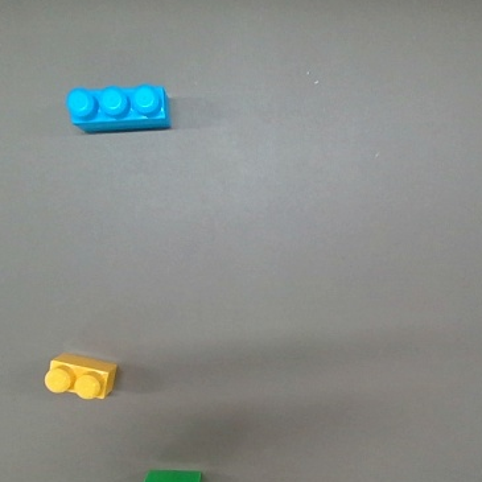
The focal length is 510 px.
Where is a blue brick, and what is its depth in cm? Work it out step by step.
Position in the image: (112, 108)
Edges: (69, 110), (168, 106)
Size in pixels = √((168 − 69)² + (110 − 106)²) = 99 px
Physical size ≈ 9.7 cm
Depth = focal length × physical size / size in pixels = 510 × 9.7 / 99 = 50.0 cm
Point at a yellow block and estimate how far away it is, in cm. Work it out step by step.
Position in the image: (86, 377)
Edges: (49, 370), (112, 383)
Size in pixels = √((112 − 49)² + (383 − 370)²) = 64 px
Physical size ≈ 6.6 cm
Depth = focal length × physical size / size in pixels = 510 × 6.6 / 64 = 52.6 cm
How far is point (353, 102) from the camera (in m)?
0.558
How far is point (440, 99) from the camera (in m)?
0.561
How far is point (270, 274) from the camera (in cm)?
58.0
